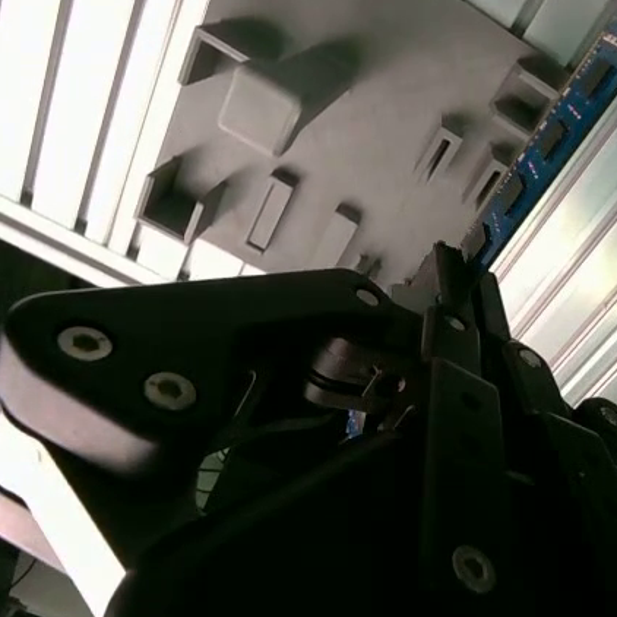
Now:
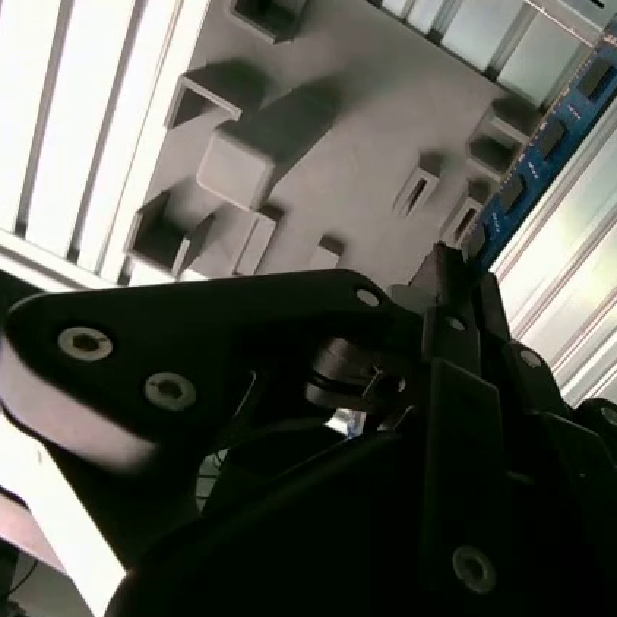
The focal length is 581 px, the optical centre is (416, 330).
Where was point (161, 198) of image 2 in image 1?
[172, 163]
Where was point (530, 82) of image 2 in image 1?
[556, 40]
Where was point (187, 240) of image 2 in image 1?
[201, 205]
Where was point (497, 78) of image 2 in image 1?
[524, 34]
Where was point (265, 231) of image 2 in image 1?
[280, 198]
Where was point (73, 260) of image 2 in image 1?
[81, 232]
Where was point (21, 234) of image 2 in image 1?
[27, 204]
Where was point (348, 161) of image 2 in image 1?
[367, 124]
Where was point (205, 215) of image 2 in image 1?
[218, 182]
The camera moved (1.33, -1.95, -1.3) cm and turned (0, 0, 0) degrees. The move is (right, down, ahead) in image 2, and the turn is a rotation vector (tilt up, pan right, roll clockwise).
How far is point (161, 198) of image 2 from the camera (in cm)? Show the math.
In image 1: (172, 163)
Lens distortion: small
Corrected for the turn = (172, 163) rotated by (0, 0, 0) degrees = (172, 163)
Parallax in y = 163 - 198 = -35 px
Pixels from centre = 163 - 330 = -167 px
Depth = (focal length * move down - pixels from centre * move ahead) / parallax = (581 * (-1.95) - (-167) * (-1.3)) / (-35) = (-1132.95 - 217.1) / (-35) = -1350.05 / (-35) = 38.6 cm
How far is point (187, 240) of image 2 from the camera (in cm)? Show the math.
In image 1: (201, 205)
Lens distortion: small
Corrected for the turn = (201, 205) rotated by (0, 0, 0) degrees = (201, 205)
Parallax in y = 205 - 240 = -35 px
Pixels from centre = 205 - 330 = -125 px
Depth = (focal length * move down - pixels from centre * move ahead) / parallax = (581 * (-1.95) - (-125) * (-1.3)) / (-35) = (-1132.95 - 162.5) / (-35) = -1295.45 / (-35) = 37.0 cm
